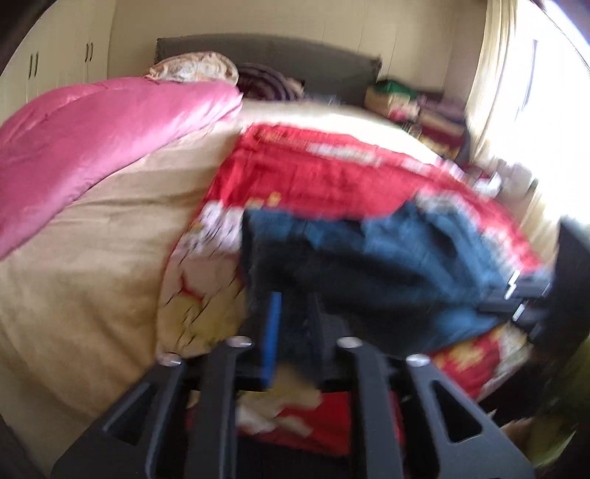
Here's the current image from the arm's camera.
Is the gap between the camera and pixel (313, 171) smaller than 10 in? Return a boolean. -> False
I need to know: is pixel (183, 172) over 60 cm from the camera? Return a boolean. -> False
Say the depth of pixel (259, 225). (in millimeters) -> 174 mm
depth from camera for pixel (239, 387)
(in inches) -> 2.4 in
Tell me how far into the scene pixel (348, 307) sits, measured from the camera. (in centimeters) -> 13.6 cm
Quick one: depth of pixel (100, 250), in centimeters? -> 18.9 cm
